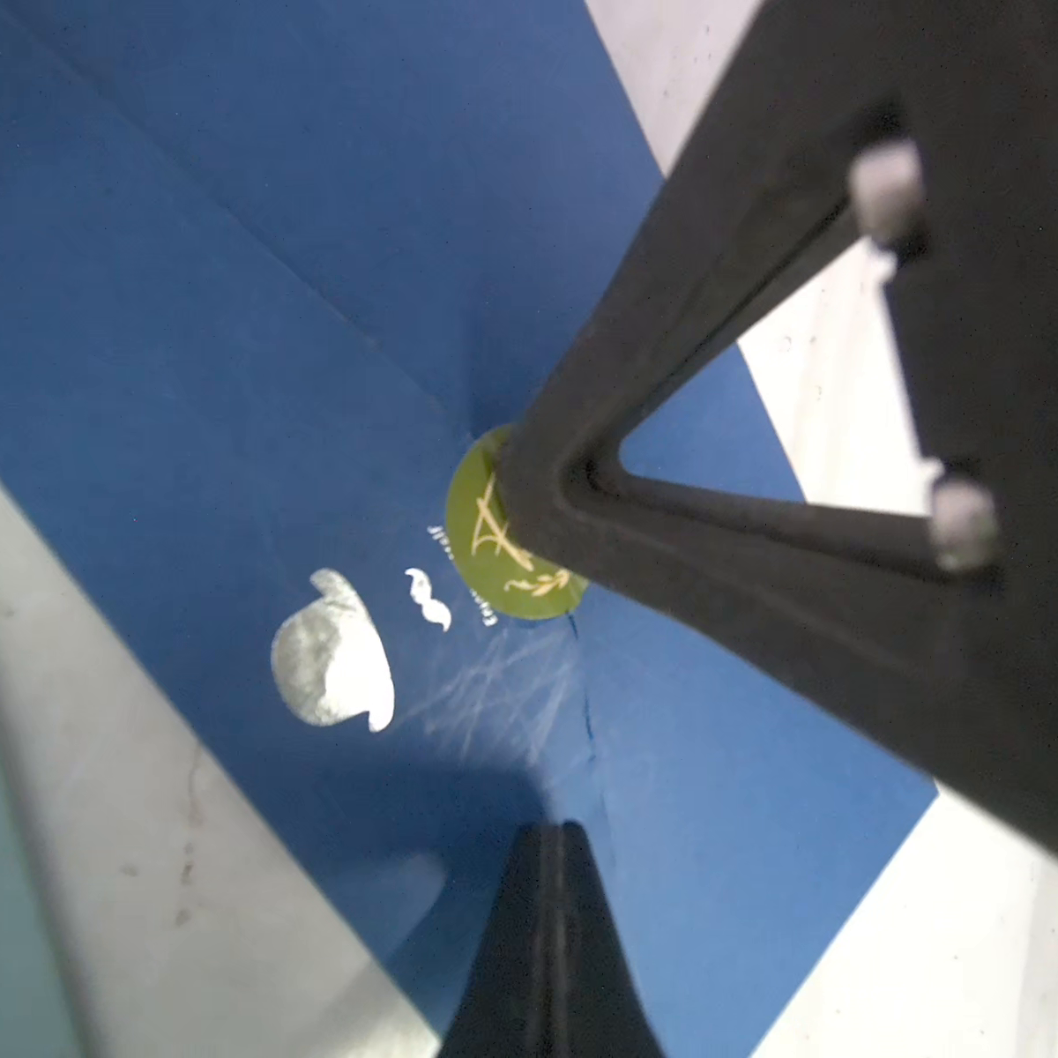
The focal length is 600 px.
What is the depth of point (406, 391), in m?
0.087
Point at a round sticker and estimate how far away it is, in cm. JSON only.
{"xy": [529, 589], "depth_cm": 9.6}
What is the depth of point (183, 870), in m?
0.077
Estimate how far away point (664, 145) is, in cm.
10.7
